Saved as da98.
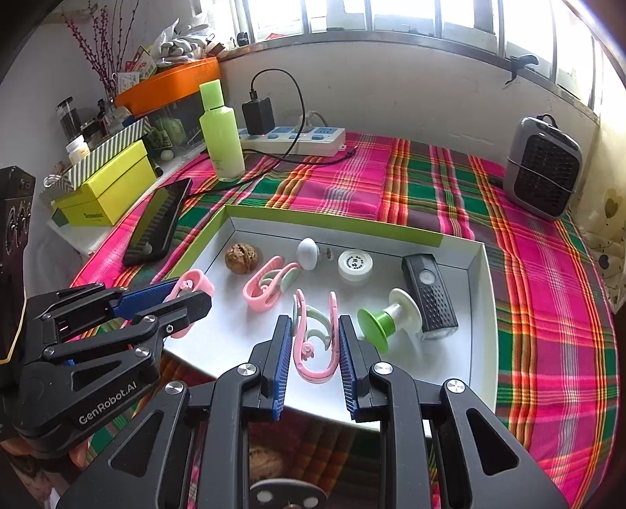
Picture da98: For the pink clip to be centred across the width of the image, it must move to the right.
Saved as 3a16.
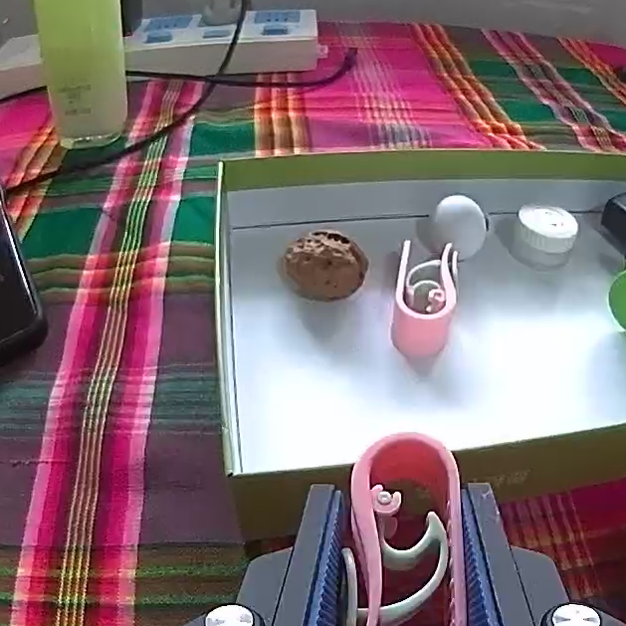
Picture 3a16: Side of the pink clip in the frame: right.
